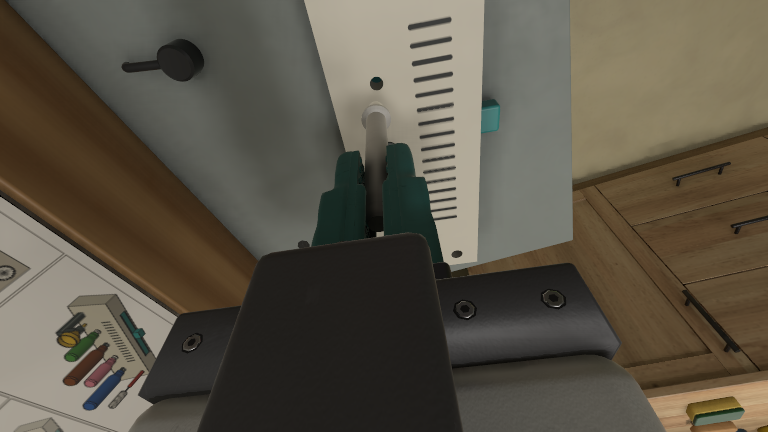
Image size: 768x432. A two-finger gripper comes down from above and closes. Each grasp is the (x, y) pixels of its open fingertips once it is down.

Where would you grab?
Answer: [[160, 6], [187, 99]]

